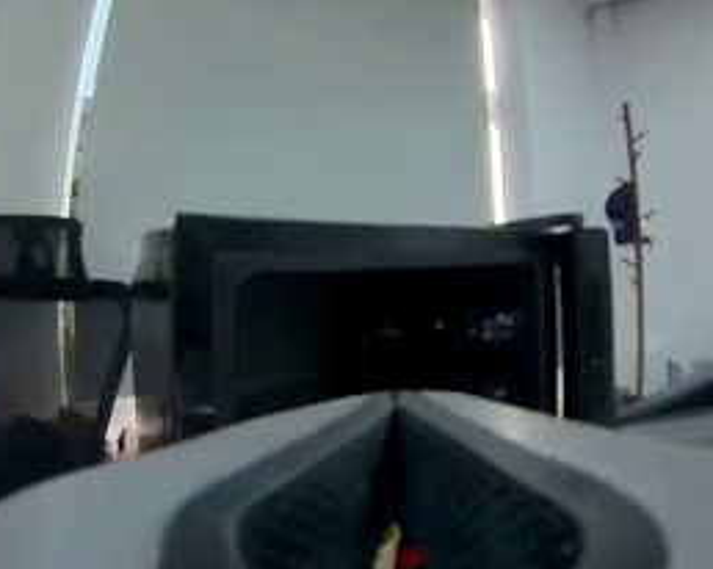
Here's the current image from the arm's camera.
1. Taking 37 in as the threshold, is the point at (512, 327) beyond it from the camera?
no
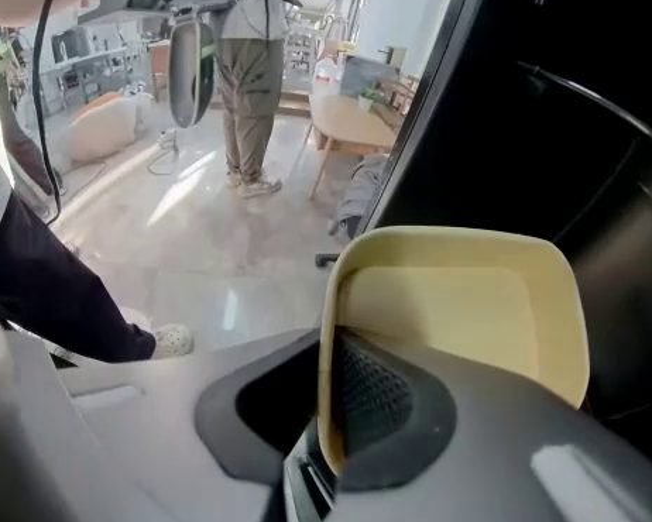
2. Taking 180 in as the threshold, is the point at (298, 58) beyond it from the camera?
no
